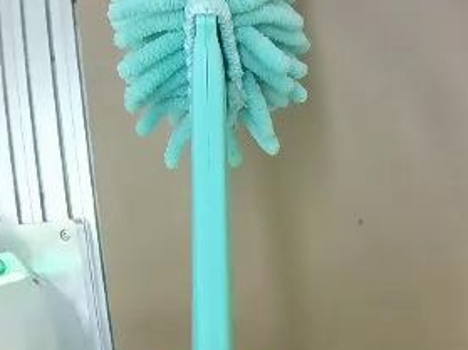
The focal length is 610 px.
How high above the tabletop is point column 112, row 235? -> 0.0 centimetres
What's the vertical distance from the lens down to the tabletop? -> 38.5 centimetres
